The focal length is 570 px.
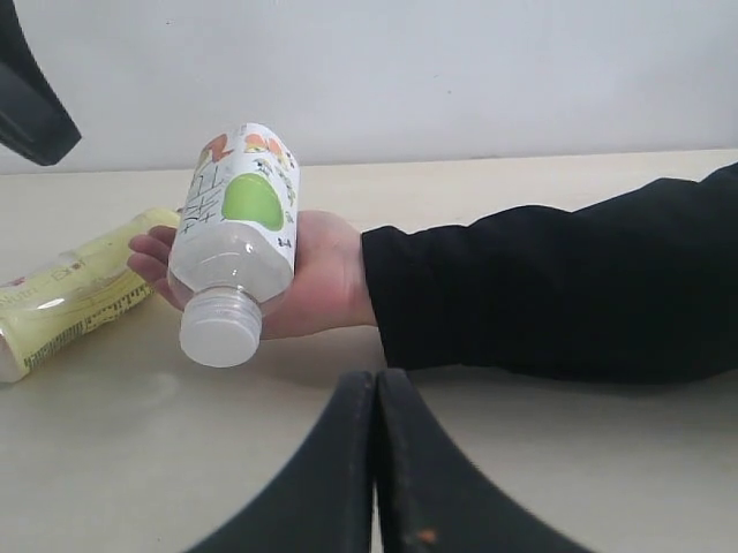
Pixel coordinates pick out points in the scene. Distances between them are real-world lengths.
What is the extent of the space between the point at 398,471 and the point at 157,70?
54.7 cm

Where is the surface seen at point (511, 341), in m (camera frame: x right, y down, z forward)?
(0.071, 0.043, 0.279)

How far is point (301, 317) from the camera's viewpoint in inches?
11.24

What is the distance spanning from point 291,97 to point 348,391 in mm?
500

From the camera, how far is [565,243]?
275 millimetres

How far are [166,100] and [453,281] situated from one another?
407 millimetres

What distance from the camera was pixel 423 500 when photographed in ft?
0.234

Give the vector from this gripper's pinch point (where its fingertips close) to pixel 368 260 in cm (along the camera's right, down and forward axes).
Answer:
(-0.1, -3.0, 16.5)

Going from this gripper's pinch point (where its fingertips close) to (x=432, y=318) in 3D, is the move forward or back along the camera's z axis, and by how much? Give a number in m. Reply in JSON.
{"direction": "forward", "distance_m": 0.157}

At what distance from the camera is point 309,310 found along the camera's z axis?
284 millimetres

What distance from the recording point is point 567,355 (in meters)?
0.280

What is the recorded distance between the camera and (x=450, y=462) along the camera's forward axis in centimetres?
8.1

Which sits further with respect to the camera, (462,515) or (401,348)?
(401,348)

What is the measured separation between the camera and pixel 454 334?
0.280 meters

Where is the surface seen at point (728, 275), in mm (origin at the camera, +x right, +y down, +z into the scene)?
(161, 10, 257)

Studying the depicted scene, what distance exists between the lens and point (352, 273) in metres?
0.285

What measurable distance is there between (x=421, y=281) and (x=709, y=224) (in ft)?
0.444

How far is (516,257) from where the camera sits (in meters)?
0.272

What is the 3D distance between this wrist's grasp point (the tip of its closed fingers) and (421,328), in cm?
16.1

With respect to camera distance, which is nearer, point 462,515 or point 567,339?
point 462,515

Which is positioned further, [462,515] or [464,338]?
[464,338]

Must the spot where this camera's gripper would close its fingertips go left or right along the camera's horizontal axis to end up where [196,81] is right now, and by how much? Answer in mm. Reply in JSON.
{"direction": "left", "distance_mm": 166}

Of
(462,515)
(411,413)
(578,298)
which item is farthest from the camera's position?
(578,298)

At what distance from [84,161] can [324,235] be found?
406 mm

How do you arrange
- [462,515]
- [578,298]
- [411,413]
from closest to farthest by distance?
[462,515], [411,413], [578,298]

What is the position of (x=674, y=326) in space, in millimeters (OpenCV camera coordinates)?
(143, 34, 268)
